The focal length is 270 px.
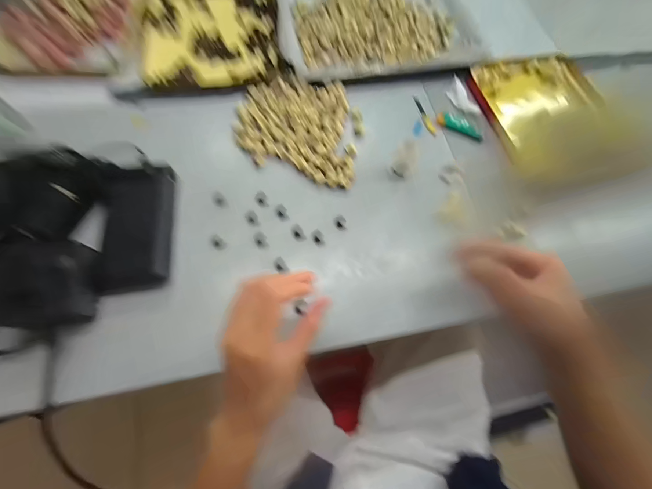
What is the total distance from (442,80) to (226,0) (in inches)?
16.50

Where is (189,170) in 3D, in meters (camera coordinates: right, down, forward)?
(-0.185, -0.100, 0.371)

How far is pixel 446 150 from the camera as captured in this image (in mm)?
410

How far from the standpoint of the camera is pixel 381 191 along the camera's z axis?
0.375 metres

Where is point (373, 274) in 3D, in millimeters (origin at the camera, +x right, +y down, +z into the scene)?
(59, 37, 339)

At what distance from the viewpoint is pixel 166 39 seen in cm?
45.4

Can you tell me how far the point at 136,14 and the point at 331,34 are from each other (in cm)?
33.1

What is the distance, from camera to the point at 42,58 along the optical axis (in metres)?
0.421

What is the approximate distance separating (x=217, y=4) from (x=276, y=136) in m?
0.328

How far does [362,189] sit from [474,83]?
286 mm

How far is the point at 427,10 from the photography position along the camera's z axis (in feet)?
1.723

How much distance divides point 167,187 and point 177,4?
0.397m

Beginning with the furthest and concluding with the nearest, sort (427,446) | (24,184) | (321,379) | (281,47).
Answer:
(321,379) → (281,47) → (427,446) → (24,184)

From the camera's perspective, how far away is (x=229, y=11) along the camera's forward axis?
0.493m

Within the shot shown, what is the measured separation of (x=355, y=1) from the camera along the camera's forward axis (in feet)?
1.689

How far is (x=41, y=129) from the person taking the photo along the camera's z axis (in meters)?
0.391

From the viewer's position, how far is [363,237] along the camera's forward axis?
0.353 m

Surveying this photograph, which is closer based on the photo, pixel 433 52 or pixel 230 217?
pixel 230 217

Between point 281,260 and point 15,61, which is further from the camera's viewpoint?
point 15,61

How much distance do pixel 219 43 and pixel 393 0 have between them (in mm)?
340

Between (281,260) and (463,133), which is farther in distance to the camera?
(463,133)

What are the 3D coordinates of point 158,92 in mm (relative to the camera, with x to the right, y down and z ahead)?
(-262, -238, 429)

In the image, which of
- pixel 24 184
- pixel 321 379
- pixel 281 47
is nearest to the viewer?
pixel 24 184
